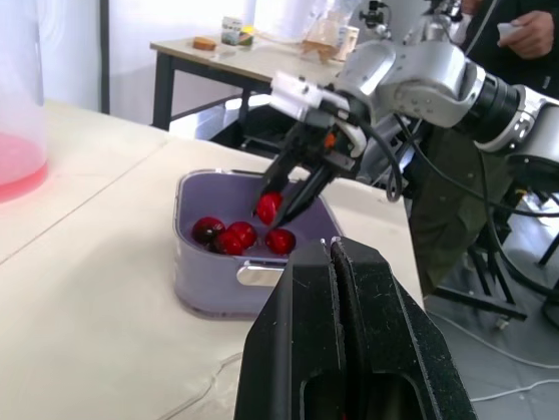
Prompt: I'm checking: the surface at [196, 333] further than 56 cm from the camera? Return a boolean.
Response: false

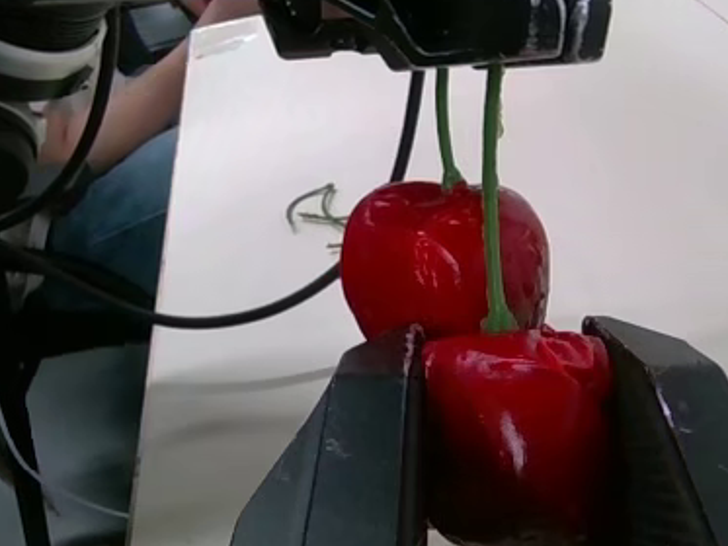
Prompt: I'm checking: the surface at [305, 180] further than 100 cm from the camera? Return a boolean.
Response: false

